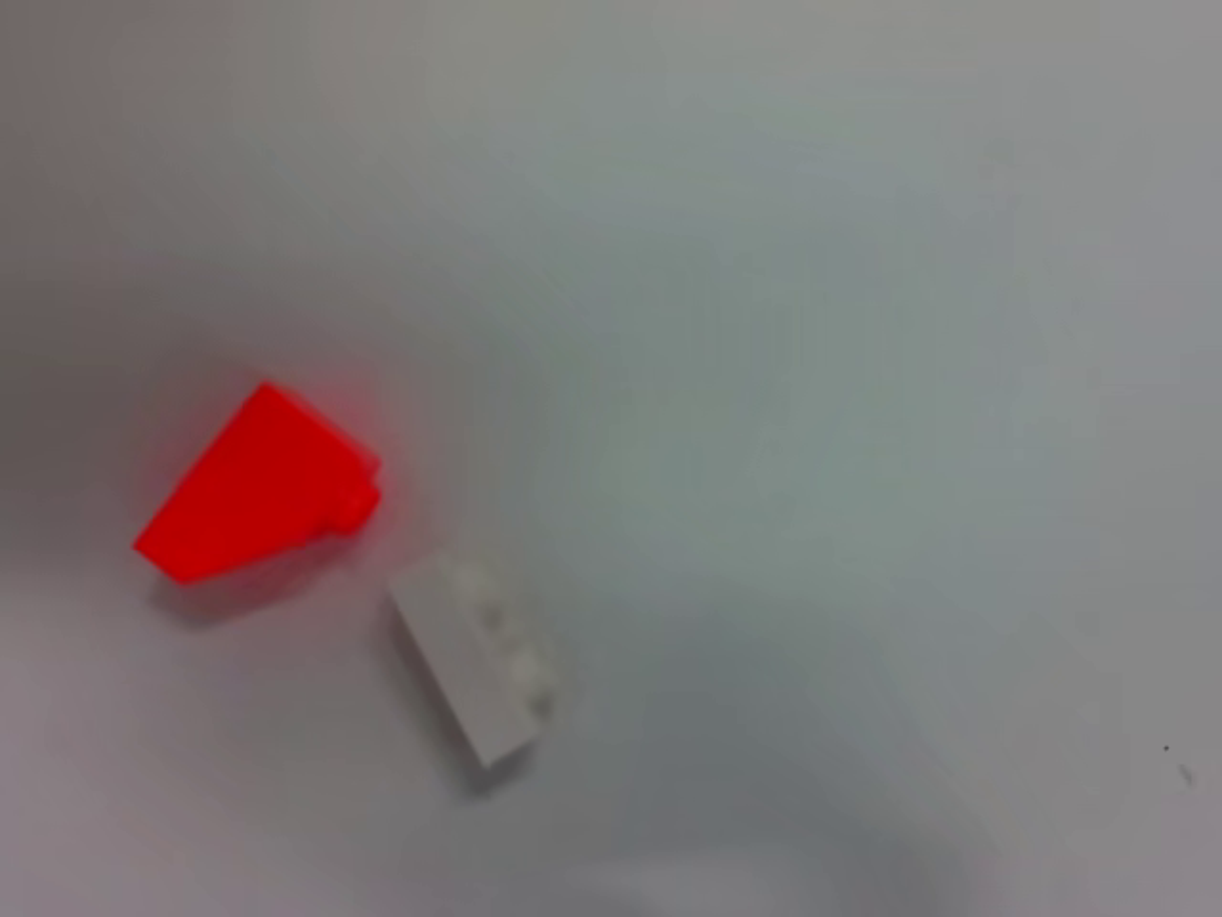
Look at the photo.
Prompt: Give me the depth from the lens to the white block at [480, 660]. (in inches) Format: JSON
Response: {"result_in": 6.8}

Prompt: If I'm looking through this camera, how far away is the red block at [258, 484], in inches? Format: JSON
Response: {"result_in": 6.8}

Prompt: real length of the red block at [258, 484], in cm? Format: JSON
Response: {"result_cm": 2.9}

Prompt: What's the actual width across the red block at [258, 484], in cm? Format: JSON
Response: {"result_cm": 2.0}

